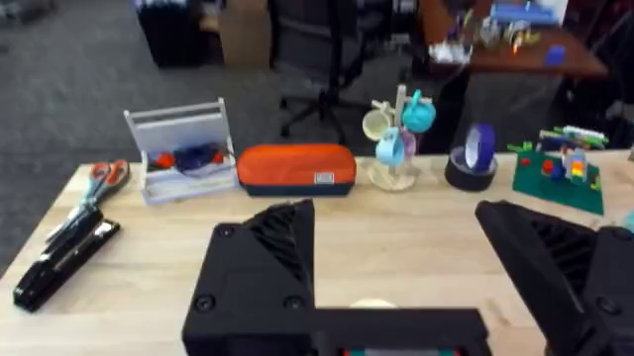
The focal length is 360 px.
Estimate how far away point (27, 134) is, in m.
2.454
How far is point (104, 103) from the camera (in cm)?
277.9
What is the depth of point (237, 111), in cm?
265.5
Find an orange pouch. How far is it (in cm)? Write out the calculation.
Position in the image: (282, 169)
Endpoints: (237, 170), (355, 170)
Span in pixels = 355 - 237 = 118 px
Actual span ≈ 23.1 cm
Depth = focal length · actual span / span in pixels = 360 · 23.1 / 118 = 70.5 cm
